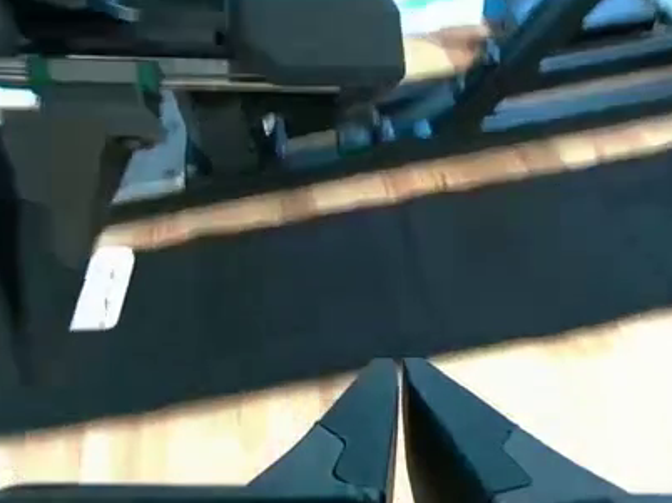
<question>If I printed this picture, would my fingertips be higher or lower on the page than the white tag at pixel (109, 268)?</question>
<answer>lower</answer>
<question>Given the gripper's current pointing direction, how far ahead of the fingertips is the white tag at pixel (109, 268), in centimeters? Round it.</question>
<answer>about 20 centimeters</answer>
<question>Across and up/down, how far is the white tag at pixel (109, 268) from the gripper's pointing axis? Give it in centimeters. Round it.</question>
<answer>left by 15 centimeters; down by 4 centimeters</answer>
